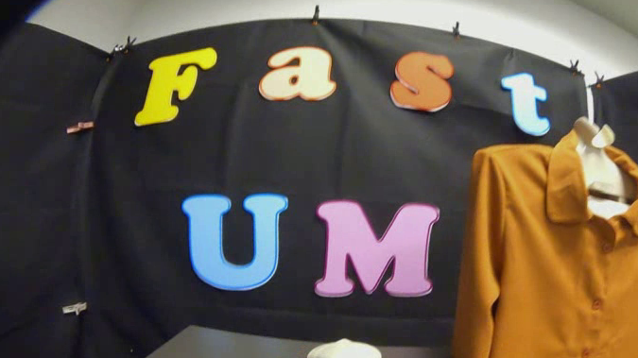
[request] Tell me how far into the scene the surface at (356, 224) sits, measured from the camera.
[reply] 885 millimetres.
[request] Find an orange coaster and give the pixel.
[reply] There isn't an orange coaster in this view.
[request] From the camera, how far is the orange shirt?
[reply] 311 millimetres.
